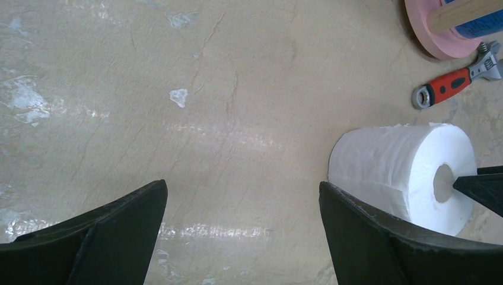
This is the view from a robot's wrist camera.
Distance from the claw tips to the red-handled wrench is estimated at 362 millimeters.
